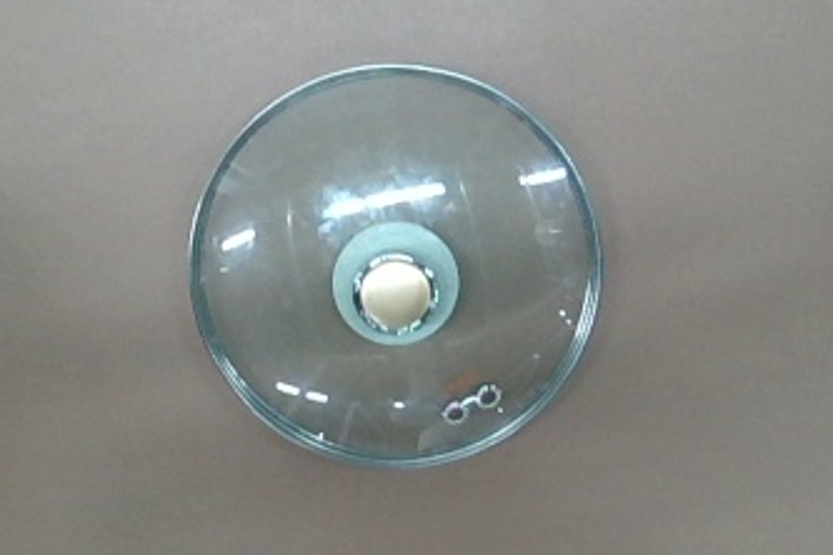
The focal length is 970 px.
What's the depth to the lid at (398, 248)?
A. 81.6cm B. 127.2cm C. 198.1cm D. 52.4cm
D.
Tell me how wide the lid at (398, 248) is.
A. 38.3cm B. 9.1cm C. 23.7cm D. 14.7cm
C.
